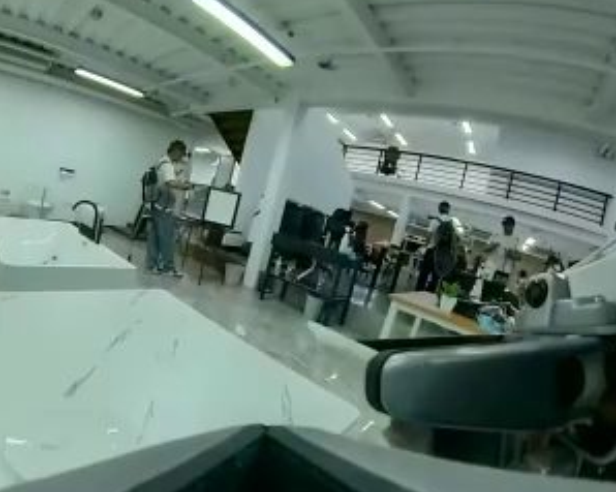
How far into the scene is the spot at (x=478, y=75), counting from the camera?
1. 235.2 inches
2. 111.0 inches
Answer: 2. 111.0 inches
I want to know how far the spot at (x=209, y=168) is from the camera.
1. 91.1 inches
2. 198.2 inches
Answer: 2. 198.2 inches
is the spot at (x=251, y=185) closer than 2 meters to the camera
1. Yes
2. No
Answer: 2. No
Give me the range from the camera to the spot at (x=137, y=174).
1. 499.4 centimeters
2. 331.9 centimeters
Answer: 1. 499.4 centimeters
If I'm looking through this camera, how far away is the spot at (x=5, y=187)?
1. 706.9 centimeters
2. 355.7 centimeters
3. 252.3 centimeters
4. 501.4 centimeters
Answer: 2. 355.7 centimeters
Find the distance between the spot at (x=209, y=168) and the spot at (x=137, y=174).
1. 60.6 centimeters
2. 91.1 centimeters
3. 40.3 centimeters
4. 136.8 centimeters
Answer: 4. 136.8 centimeters
